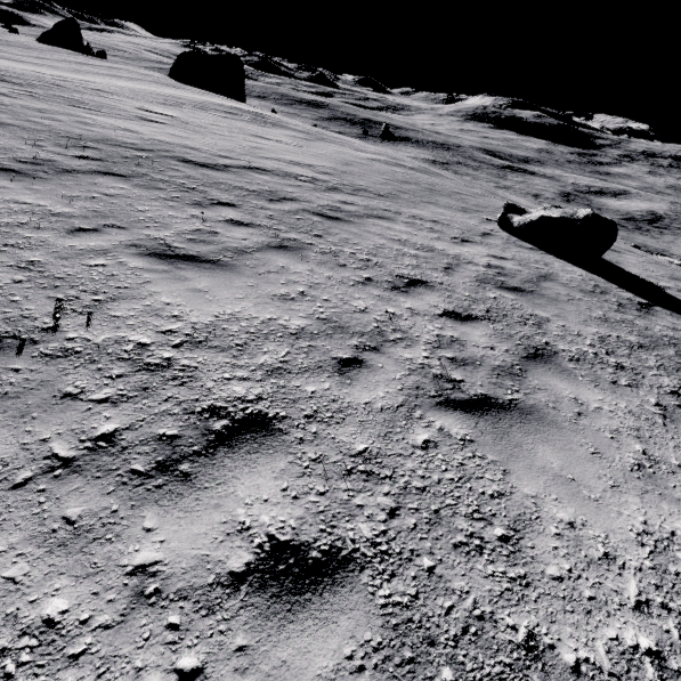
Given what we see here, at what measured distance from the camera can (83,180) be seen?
6573 millimetres

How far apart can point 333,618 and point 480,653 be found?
0.78m

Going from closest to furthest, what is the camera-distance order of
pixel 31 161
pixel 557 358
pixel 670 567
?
pixel 670 567 < pixel 557 358 < pixel 31 161

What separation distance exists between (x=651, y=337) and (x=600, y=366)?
8.26 ft

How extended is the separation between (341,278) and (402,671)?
448 centimetres

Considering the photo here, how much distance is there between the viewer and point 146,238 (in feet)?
16.9

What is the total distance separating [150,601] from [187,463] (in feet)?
2.56

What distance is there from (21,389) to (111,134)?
410 inches

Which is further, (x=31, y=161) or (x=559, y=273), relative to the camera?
(x=559, y=273)

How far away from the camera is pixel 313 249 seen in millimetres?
6247

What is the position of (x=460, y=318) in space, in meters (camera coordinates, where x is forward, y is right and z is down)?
(5.21, 1.73, -0.31)

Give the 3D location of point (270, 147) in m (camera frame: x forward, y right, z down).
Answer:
(14.59, -2.76, -7.68)

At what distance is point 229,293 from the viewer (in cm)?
436

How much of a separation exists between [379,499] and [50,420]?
7.37 ft

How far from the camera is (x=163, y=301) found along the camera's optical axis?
3920mm

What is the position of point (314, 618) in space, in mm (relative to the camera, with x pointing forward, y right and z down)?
(1829, -130, 1392)

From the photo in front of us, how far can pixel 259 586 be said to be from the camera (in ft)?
6.22

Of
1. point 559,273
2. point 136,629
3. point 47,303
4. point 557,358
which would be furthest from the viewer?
point 559,273

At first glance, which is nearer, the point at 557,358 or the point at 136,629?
the point at 136,629

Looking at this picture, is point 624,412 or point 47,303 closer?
point 47,303

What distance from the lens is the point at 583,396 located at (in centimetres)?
420

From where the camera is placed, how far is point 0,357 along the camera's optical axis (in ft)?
9.23

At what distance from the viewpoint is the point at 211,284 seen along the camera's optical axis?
14.6 feet
